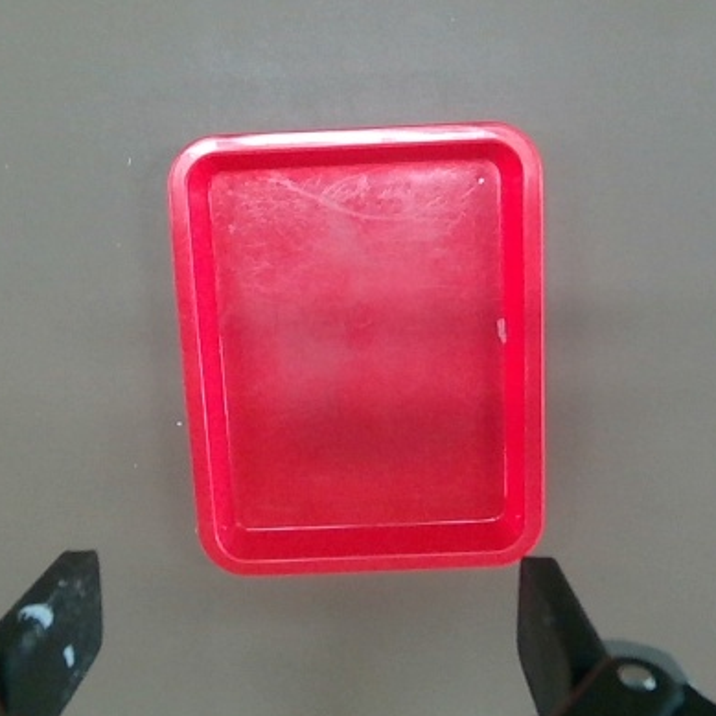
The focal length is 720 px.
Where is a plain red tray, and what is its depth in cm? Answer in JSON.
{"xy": [361, 267], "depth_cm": 54.4}
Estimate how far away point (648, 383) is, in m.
0.56
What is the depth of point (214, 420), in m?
0.55
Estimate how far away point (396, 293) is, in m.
0.55
